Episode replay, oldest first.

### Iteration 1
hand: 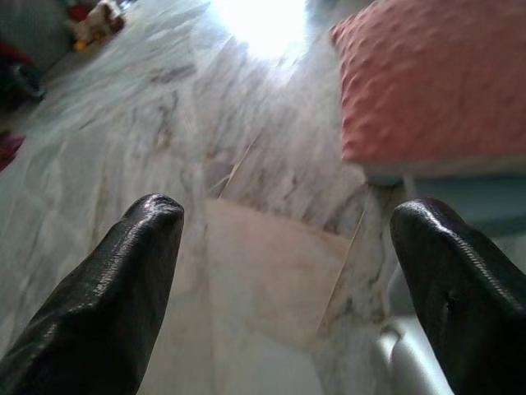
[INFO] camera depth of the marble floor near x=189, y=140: 0.945 meters
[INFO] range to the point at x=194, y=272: 0.733 meters

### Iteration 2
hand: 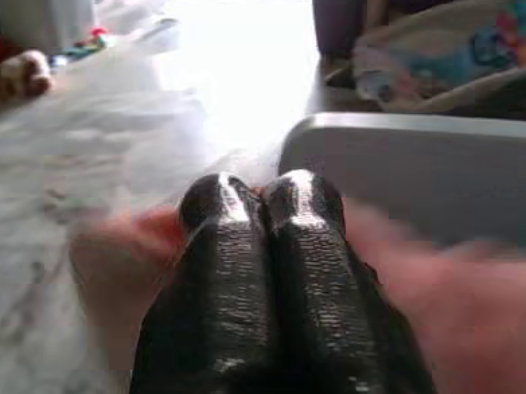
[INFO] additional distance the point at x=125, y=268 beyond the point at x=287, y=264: 0.039 meters
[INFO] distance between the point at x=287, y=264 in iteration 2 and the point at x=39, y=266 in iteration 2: 1.187 meters
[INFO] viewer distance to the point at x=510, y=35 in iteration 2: 1.419 meters
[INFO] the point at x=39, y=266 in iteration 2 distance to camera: 1.142 meters
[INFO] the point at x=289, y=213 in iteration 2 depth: 0.079 meters
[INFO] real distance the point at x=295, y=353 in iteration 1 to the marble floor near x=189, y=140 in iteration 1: 0.630 meters
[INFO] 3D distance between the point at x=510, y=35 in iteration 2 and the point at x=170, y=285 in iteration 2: 1.552 meters
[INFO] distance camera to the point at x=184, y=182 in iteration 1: 0.873 meters
